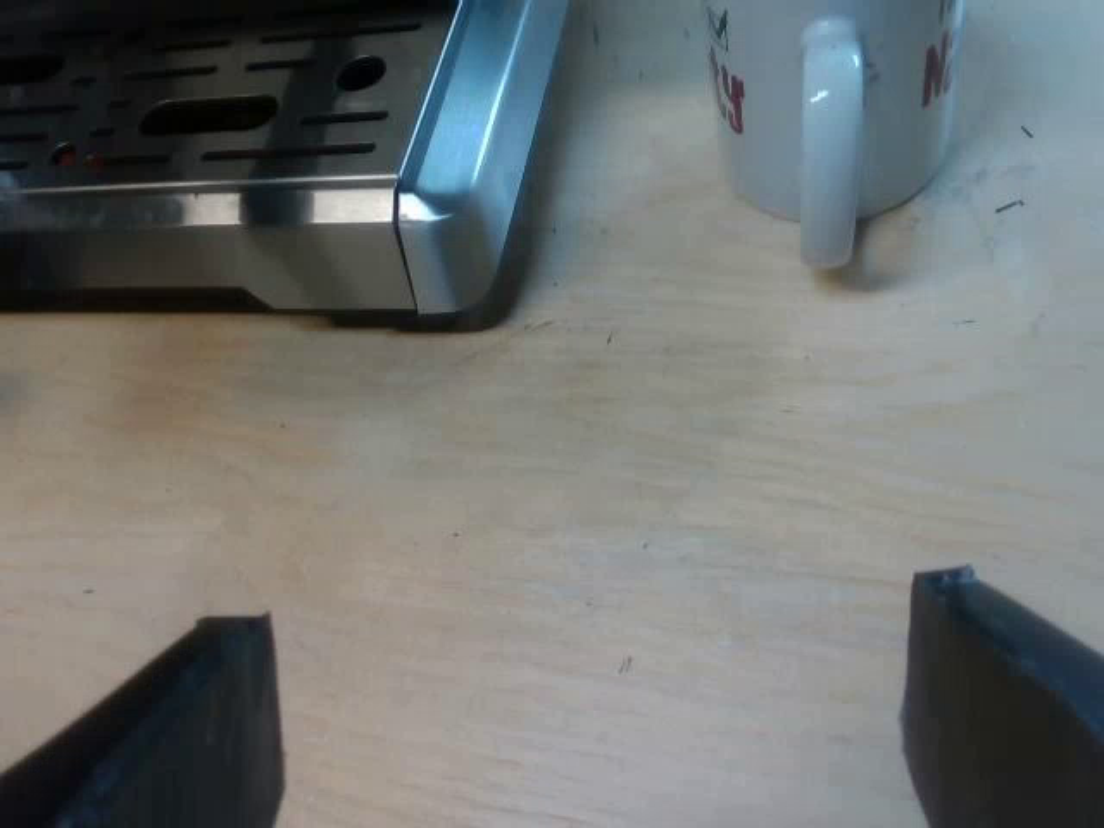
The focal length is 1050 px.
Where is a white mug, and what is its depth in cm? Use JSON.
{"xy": [840, 104], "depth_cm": 29.6}
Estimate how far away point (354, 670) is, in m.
0.314
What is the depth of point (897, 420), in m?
0.322
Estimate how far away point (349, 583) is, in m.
0.330
